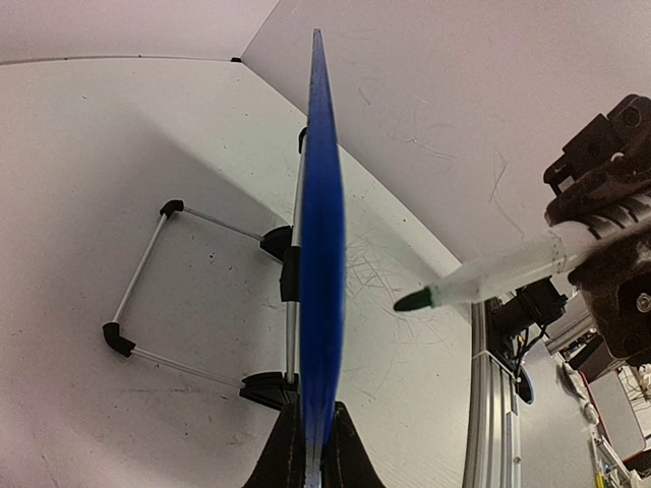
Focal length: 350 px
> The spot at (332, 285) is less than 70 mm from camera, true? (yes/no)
yes
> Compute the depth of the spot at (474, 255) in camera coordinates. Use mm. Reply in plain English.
Around 728 mm.
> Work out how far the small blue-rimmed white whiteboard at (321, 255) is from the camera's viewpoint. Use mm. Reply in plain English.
The camera is 47 mm from the small blue-rimmed white whiteboard at (321, 255).
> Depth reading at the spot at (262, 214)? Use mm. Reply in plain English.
About 391 mm from the camera.
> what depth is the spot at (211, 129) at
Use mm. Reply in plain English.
Somewhere near 445 mm.
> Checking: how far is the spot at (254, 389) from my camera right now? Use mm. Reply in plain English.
232 mm or so.
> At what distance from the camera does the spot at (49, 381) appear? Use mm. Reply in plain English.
Somewhere near 148 mm.
